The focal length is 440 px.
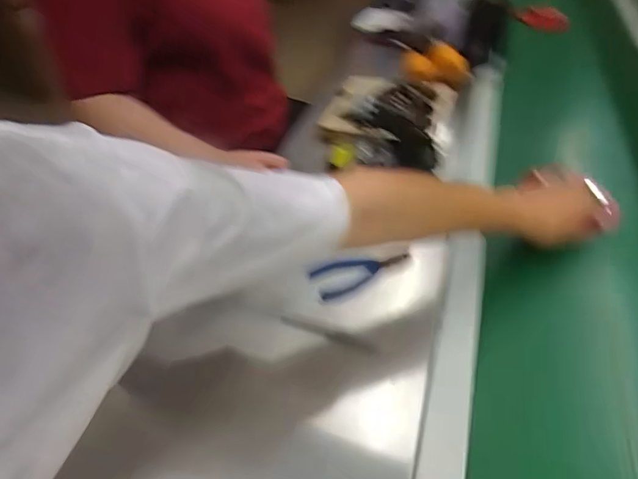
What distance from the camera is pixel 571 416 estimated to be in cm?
88.0

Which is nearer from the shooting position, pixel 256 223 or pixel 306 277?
pixel 256 223

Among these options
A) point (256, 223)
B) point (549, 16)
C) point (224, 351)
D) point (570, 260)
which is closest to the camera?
point (256, 223)

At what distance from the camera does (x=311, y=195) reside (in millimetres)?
331

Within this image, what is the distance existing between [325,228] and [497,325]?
737 millimetres

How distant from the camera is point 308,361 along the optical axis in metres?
0.516

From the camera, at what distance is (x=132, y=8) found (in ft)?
3.156

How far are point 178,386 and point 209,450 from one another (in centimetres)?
8.1

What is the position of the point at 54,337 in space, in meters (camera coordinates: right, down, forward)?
(-0.146, 0.054, 0.240)

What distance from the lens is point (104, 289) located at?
253 millimetres

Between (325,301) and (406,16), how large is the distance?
85.9 cm

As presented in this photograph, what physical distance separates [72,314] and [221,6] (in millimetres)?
1009

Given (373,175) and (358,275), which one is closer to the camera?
(373,175)

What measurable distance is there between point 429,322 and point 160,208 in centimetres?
38.5

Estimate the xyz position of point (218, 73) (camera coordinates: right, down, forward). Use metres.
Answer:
(-0.208, -0.343, 0.901)

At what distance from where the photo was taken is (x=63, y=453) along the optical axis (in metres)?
0.346

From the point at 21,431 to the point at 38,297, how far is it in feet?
0.361

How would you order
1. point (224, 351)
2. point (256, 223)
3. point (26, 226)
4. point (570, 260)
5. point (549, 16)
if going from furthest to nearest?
1. point (549, 16)
2. point (570, 260)
3. point (224, 351)
4. point (256, 223)
5. point (26, 226)

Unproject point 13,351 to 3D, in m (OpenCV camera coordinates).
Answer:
(-0.155, 0.057, 0.221)

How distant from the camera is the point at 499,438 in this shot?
926 millimetres

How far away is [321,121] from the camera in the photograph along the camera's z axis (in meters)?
0.730

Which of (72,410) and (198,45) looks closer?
(72,410)

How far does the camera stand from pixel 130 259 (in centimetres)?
25.5
